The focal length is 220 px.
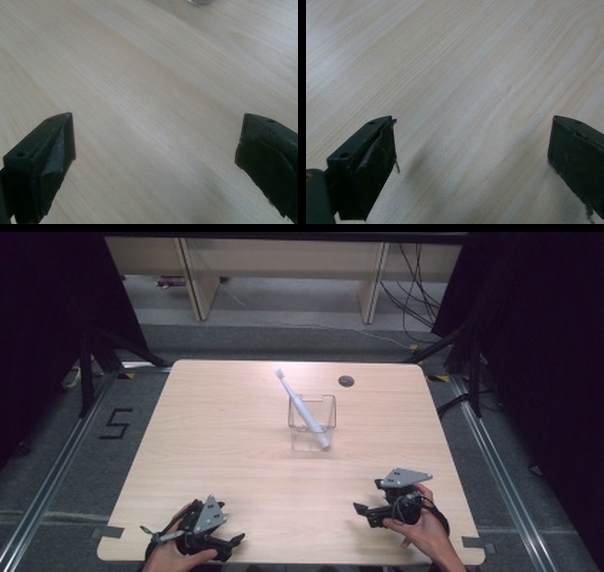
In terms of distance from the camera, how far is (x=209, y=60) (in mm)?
173

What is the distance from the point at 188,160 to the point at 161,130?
0.025 meters

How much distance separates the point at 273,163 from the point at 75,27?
0.188 meters

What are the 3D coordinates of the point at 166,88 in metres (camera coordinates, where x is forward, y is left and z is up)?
(0.161, -0.012, 0.017)

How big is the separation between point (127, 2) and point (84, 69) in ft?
0.295

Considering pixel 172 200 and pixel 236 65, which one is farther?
pixel 236 65

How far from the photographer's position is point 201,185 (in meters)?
0.128

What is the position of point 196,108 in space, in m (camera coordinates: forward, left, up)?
(0.153, -0.032, 0.003)

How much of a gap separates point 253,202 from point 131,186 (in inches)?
2.66

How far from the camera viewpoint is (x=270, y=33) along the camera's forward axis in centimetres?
18.5

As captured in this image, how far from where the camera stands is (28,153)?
0.063m

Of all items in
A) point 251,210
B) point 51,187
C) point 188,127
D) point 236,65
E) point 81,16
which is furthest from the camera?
point 81,16

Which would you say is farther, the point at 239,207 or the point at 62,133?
the point at 239,207

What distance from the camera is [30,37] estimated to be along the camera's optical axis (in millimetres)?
192

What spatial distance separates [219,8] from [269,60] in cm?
7.0

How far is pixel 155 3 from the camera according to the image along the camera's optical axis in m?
0.209

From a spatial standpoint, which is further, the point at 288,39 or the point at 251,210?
the point at 288,39

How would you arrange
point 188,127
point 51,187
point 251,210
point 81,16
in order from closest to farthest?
point 51,187 < point 251,210 < point 188,127 < point 81,16

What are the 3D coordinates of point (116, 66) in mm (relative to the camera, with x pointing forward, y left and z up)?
(172, 26, 36)

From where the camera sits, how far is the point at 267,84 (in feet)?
0.528

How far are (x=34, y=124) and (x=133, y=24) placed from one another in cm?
12.0

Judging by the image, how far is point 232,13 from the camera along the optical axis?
0.654 feet

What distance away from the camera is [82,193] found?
126mm
